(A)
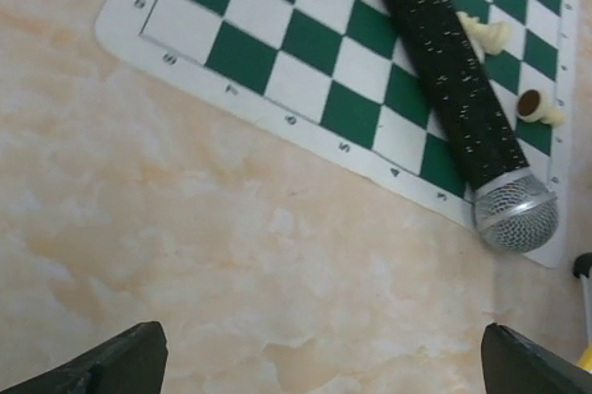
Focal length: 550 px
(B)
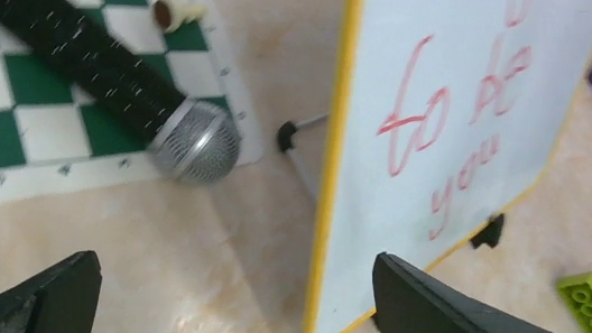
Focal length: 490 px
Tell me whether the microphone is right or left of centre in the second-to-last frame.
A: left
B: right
B
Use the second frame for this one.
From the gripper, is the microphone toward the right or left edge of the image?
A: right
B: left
B
